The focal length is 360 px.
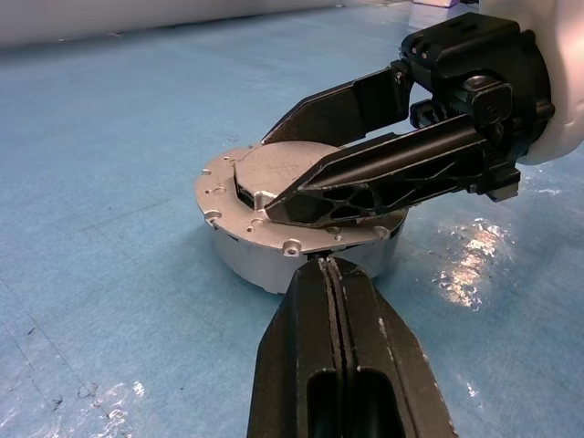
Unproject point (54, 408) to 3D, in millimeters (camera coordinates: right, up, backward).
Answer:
(-79, -62, -118)

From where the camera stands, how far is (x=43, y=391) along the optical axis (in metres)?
0.122

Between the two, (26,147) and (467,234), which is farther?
(26,147)

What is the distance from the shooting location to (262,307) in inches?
6.14

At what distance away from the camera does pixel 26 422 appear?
11.5cm

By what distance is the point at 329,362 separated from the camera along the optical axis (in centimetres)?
6.1

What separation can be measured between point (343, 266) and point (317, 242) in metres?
0.039

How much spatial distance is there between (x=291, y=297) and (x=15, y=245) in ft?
0.532

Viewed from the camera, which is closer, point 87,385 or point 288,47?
point 87,385

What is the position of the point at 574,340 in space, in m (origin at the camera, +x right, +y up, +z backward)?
(0.123, -0.051, -0.154)

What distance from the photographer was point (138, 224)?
190mm

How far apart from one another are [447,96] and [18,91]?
354mm

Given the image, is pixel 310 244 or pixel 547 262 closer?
pixel 310 244

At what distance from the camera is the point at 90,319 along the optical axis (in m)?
0.144

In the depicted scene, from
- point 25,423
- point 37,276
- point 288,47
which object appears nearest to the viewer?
point 25,423

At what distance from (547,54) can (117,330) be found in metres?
0.179

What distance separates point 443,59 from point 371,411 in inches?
4.13

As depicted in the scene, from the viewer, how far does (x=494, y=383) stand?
0.137 m

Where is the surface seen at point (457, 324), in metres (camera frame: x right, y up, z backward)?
(0.073, -0.045, -0.157)

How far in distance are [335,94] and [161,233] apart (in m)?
0.110

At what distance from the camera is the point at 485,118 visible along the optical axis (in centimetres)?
11.1

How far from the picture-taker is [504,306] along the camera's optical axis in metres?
0.167

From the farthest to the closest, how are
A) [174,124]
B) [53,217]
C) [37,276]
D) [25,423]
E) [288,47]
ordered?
1. [288,47]
2. [174,124]
3. [53,217]
4. [37,276]
5. [25,423]
